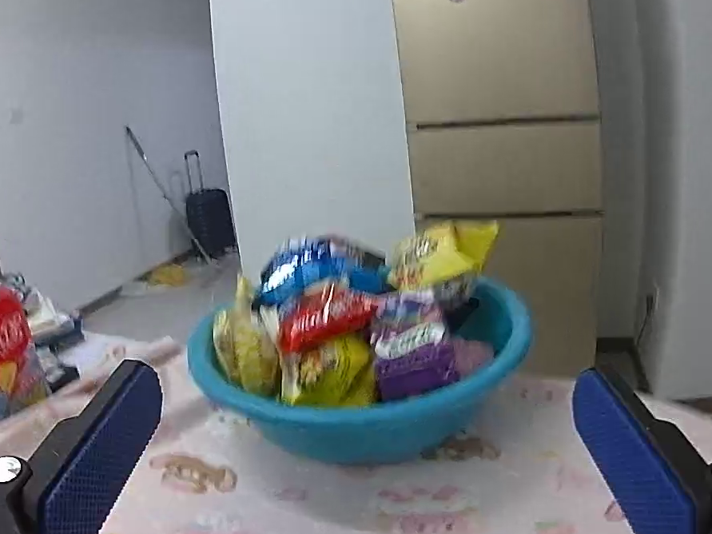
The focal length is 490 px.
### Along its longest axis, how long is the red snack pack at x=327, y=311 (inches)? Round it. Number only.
3

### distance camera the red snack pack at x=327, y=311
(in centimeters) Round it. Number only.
41

